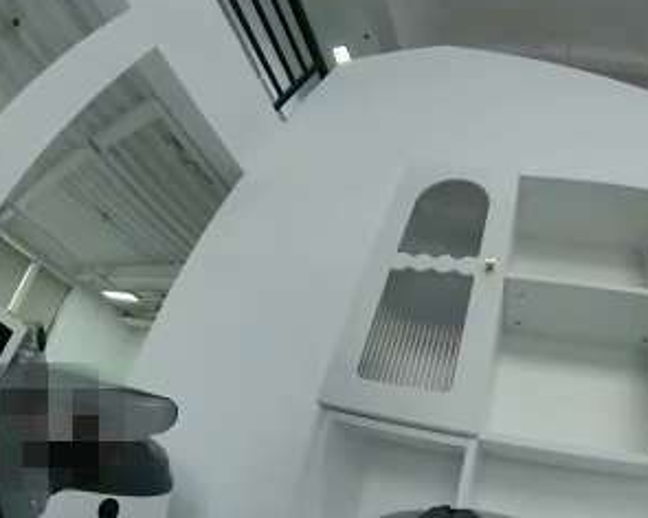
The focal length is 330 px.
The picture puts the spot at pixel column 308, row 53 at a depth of 252.4 centimeters.
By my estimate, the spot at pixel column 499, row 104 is 137.1 centimeters from the camera.
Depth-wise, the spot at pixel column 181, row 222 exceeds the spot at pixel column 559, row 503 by 288.2 centimeters.
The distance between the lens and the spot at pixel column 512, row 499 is 47.9 centimeters.
